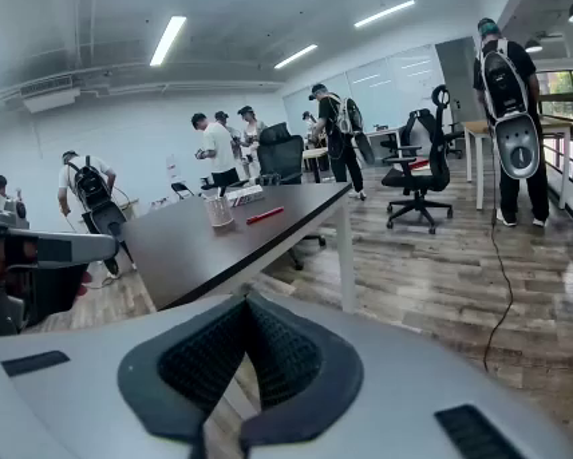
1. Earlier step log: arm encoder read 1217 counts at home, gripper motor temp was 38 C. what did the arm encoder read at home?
1217 counts
2. Depth-wise, the pen holder near (218, 212) or the surface at (159, 58): which comes first?
the pen holder near (218, 212)
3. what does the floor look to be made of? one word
wood
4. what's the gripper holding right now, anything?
nothing, it's empty
5. Does the camera see the surface at (131, 88) at a greater distance than the surface at (296, 107)? Return a boolean.
false
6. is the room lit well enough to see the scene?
yes, bright overhead lights
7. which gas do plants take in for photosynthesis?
carbon dioxide
8. The pen holder near (218, 212) is how far from the surface at (159, 58)? Answer in feet.
11.0 feet
